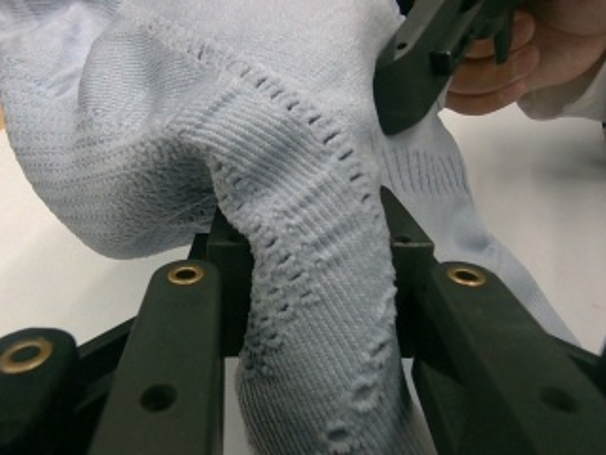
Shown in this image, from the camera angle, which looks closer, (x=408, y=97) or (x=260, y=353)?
(x=260, y=353)

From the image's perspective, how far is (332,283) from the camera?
7.7 centimetres

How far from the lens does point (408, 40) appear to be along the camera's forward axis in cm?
11.9

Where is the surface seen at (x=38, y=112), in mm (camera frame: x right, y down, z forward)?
(-69, -30, 102)

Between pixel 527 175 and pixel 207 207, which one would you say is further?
pixel 527 175

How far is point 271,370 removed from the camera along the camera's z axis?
78mm

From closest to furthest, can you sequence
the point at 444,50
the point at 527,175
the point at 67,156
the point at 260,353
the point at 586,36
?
1. the point at 260,353
2. the point at 67,156
3. the point at 444,50
4. the point at 586,36
5. the point at 527,175

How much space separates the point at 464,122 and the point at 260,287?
31.3 cm

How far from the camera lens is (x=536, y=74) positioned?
211 mm

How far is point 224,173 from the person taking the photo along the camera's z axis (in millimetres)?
81

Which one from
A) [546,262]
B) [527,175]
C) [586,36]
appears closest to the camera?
[586,36]

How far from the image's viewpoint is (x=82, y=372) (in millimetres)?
63

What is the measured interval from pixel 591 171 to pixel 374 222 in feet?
0.921

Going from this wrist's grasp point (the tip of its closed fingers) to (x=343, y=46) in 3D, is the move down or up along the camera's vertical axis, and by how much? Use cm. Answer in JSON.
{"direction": "up", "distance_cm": 4.3}

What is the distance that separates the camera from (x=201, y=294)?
70mm

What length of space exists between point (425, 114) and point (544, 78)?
0.118 metres

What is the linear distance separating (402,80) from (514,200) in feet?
0.616

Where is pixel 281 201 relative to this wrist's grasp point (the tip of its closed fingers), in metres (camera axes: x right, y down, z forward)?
(-0.006, -0.007, -0.033)

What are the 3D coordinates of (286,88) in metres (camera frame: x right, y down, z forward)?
(-0.003, -0.027, 0.080)

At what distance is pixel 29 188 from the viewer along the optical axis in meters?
0.307

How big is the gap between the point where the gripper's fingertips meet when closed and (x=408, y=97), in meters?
0.053

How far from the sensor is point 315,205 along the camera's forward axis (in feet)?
0.258

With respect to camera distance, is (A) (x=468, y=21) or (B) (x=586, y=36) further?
(B) (x=586, y=36)

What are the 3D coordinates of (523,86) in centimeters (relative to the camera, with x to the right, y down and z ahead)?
(11.0, -7.0, 21.2)

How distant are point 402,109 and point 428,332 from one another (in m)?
0.077

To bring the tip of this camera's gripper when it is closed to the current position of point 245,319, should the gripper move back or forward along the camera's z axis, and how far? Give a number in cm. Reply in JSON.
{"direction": "back", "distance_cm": 2.6}

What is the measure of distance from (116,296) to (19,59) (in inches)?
6.09
